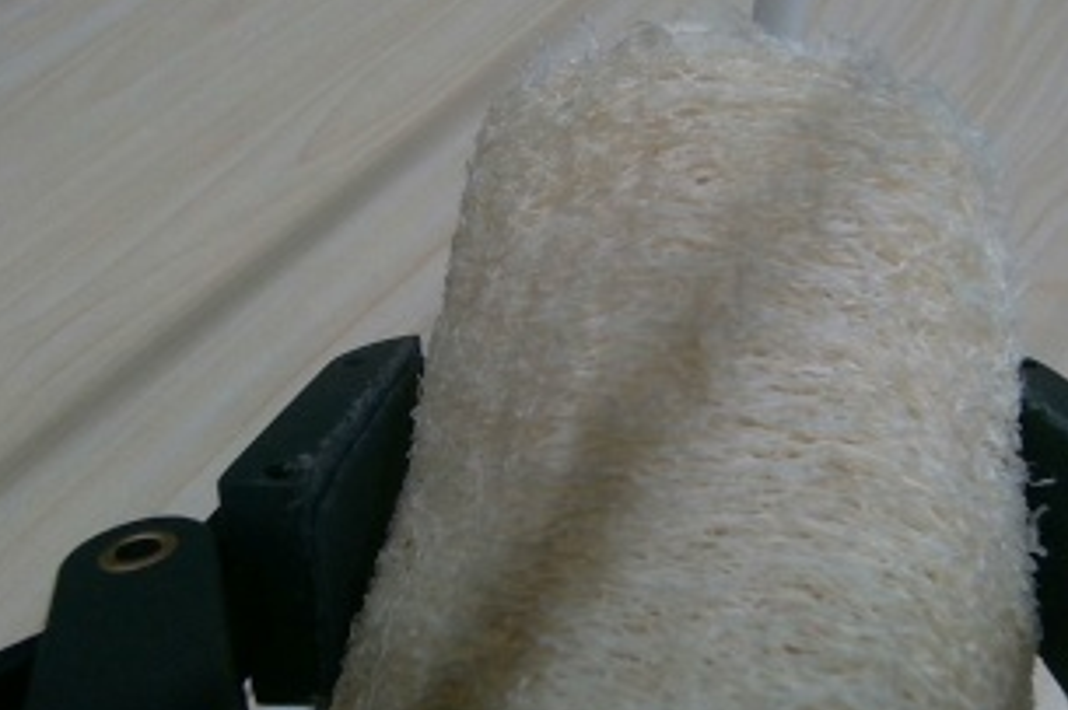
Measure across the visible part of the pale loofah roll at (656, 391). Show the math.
Physical size ≈ 5.9 cm
Edges: (425, 391), (1017, 391)
Size in the image = 1017 - 425 = 592 px
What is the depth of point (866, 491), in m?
0.060
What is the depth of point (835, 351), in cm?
6.4
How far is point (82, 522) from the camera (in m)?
0.153
